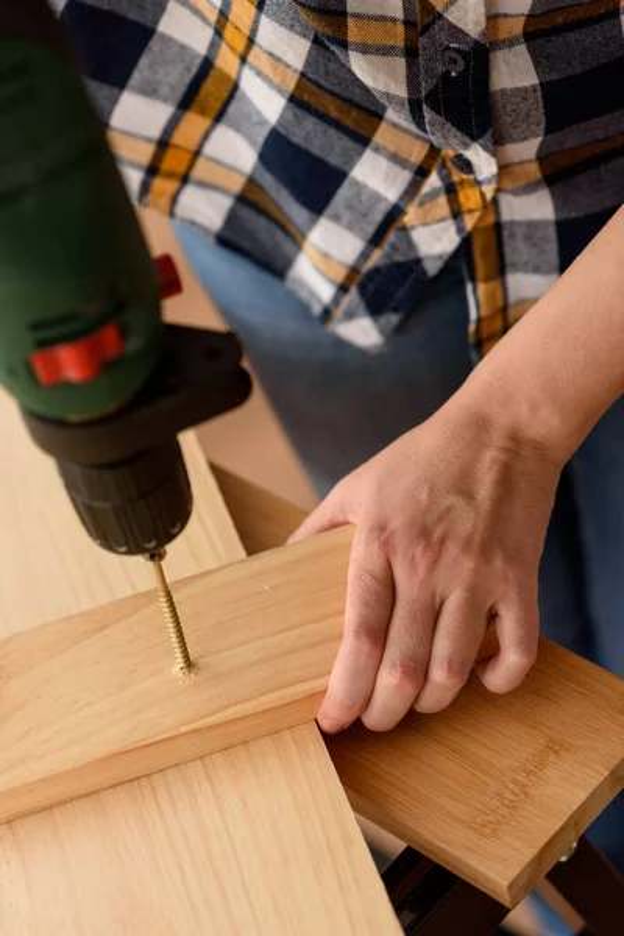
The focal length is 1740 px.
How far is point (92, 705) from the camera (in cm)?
72.1
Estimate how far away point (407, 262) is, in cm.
90.9
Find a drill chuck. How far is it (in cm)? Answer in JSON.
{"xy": [131, 499], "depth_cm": 61.3}
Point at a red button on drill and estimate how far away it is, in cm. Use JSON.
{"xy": [77, 358], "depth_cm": 55.8}
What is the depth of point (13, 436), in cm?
90.2
